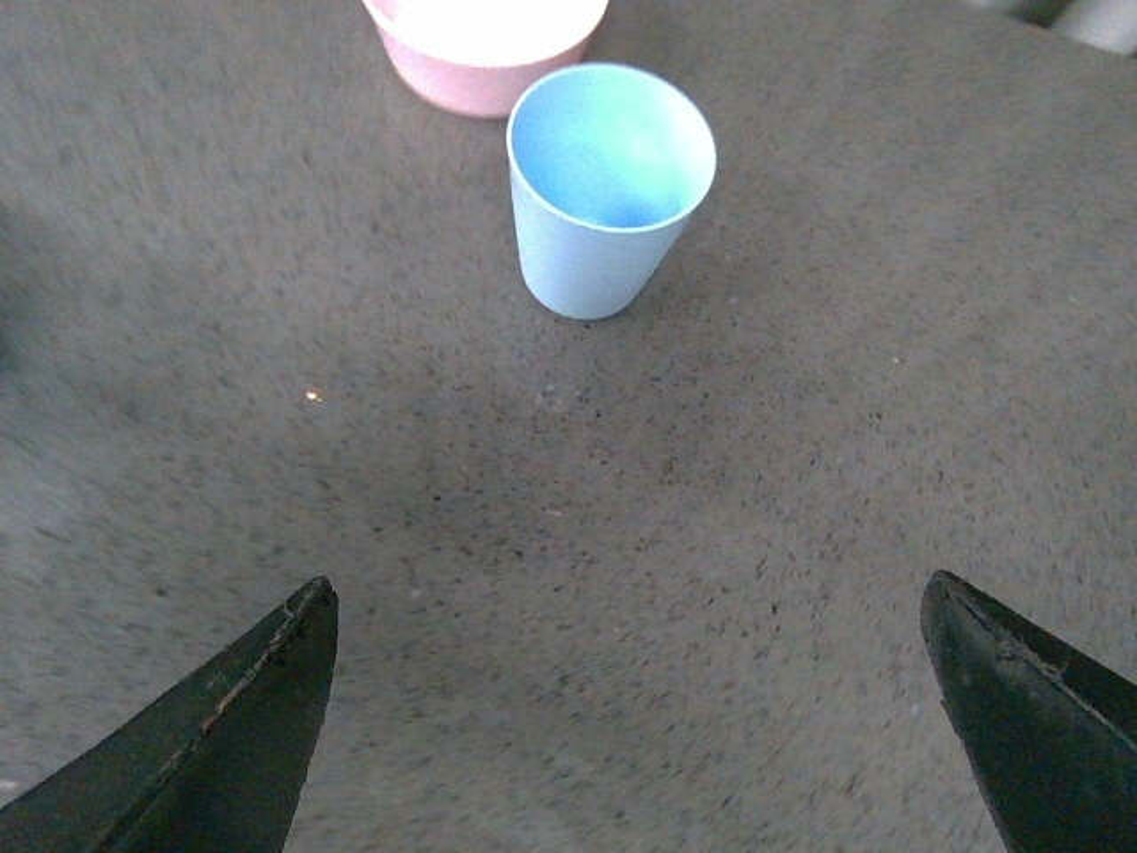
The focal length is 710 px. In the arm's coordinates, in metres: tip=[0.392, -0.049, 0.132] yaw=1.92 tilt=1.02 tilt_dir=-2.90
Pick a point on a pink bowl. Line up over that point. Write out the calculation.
Pink bowl: pixel (464, 79)
Going straight down, the gripper lands at: (501, 723)
Gap right in the image ≈ -0.038 m
Gap up in the image ≈ 0.270 m
Image right, in the arm's axes = (cos(yaw), sin(yaw)) = (cos(1.92), sin(1.92)) = (-0.342, 0.940)
Image up, in the arm's axes = (-sin(yaw), cos(yaw)) = (-0.940, -0.342)
Move = gap right × image right + gap up × image up = -0.038 × (-0.342, 0.940) + 0.270 × (-0.940, -0.342) = (-0.241, -0.128) m
New position = tip + move = (0.392, -0.049) + (-0.241, -0.128) = (0.151, -0.177) m
Length of the move = √((-0.241)² + (-0.128)²) = 0.273 m
Lined up before the move (within 0.02 m)? 0.273 ≥ 0.02, so no
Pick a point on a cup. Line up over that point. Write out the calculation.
Cup: pixel (610, 146)
Going straight down, the gripper lands at: (501, 723)
Gap right in the image ≈ 0.026 m
Gap up in the image ≈ 0.217 m
Image right, in the arm's axes = (cos(yaw), sin(yaw)) = (cos(1.92), sin(1.92)) = (-0.342, 0.940)
Image up, in the arm's axes = (-sin(yaw), cos(yaw)) = (-0.940, -0.342)
Move = gap right × image right + gap up × image up = 0.026 × (-0.342, 0.940) + 0.217 × (-0.940, -0.342) = (-0.213, -0.050) m
New position = tip + move = (0.392, -0.049) + (-0.213, -0.050) = (0.179, -0.099) m
Length of the move = √((-0.213)² + (-0.050)²) = 0.219 m
Lined up before the move (within 0.02 m)? 0.219 ≥ 0.02, so no
